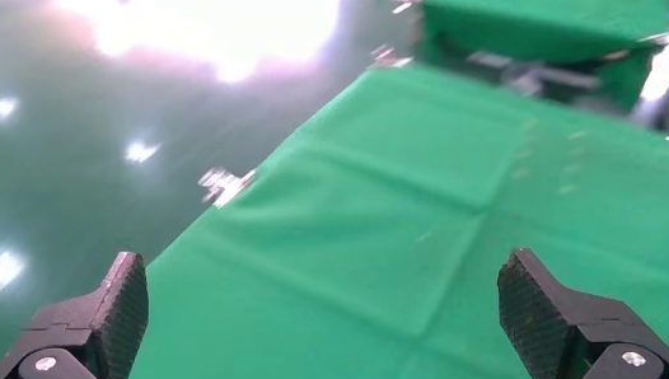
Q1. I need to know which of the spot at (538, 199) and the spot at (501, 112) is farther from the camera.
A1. The spot at (501, 112).

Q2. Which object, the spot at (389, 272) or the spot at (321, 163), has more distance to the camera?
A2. The spot at (321, 163).

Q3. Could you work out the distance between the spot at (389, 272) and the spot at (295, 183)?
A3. 0.201 m.

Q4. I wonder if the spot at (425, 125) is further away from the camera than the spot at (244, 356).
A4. Yep.

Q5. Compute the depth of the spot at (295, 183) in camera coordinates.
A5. 0.805 m.

